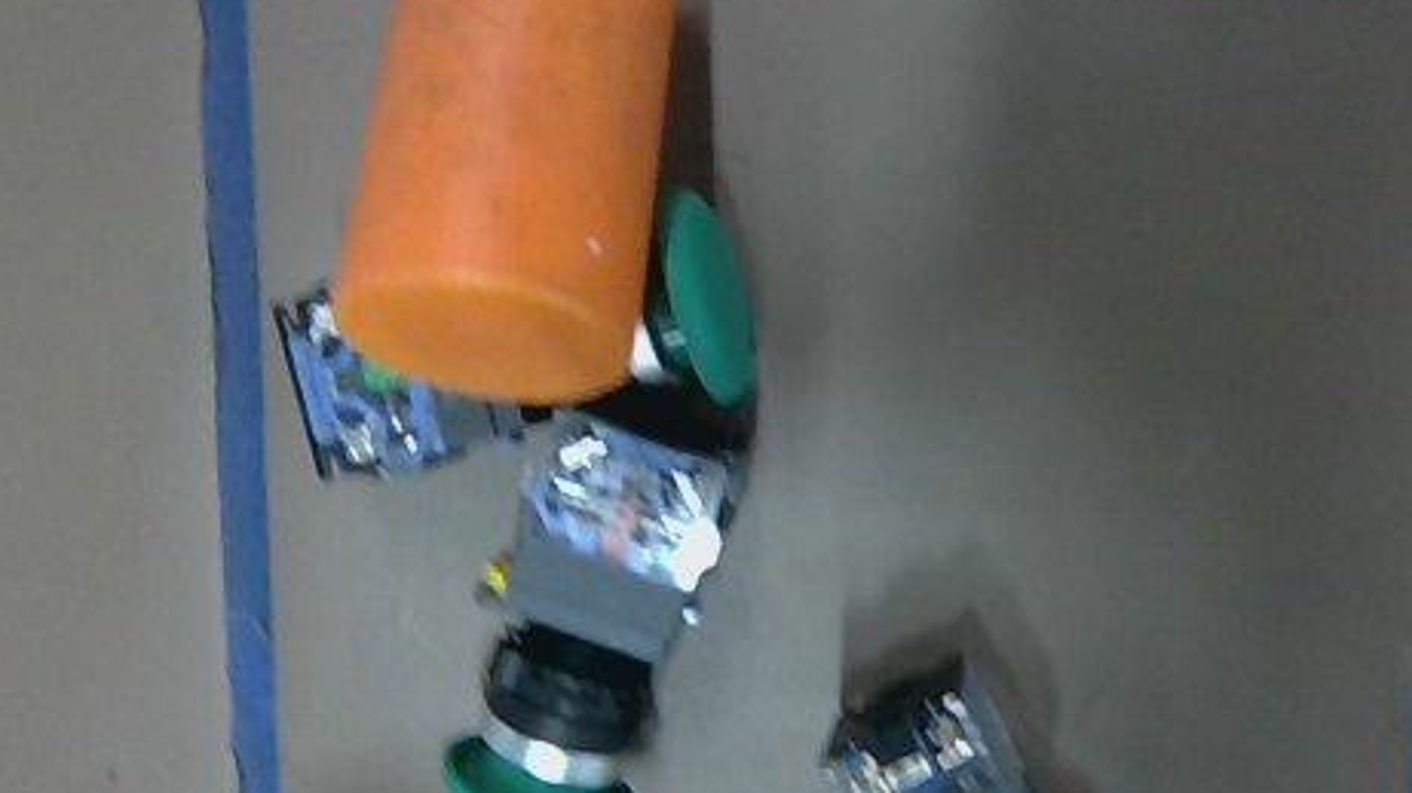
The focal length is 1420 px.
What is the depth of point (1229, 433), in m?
0.275
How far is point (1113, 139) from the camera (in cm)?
26.8
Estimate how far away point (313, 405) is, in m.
0.255
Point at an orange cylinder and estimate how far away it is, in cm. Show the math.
Pixel: (500, 225)
Endpoints: (378, 84), (660, 143)
Span in the image = sqrt((660 - 378)^2 + (143 - 84)^2) = 288 px
True span ≈ 4.4 cm
Distance = focal length * true span / span in the image = 1420 * 4.4 / 288 = 21.7 cm
